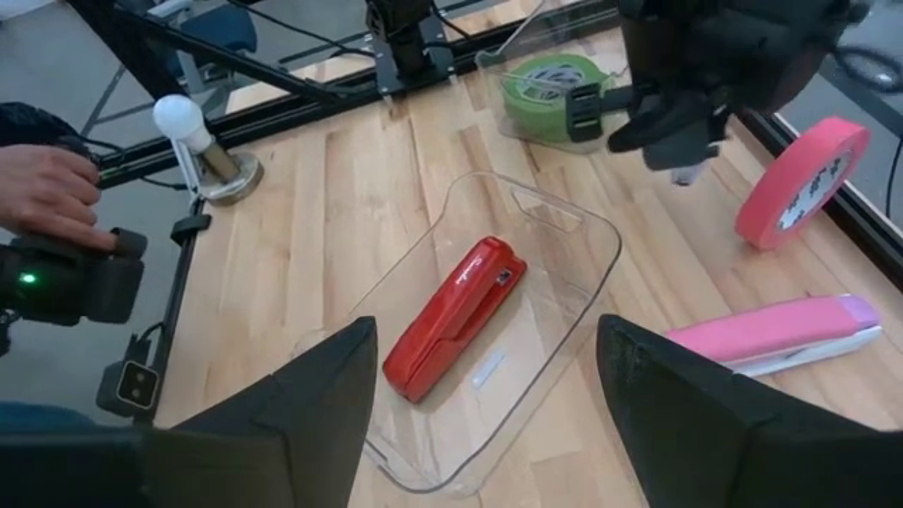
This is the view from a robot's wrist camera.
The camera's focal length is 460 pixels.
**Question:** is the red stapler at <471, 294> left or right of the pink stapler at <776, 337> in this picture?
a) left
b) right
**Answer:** a) left

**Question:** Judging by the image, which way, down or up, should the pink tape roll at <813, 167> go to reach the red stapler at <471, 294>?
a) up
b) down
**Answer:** b) down

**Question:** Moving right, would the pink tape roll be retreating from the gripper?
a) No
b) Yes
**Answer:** b) Yes

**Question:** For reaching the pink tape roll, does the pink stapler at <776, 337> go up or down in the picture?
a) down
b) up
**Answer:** b) up

